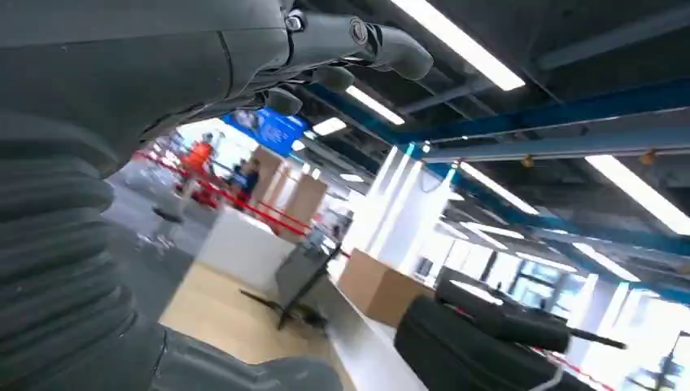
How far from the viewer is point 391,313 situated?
791 millimetres

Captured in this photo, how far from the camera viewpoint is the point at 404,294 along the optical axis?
0.798 meters
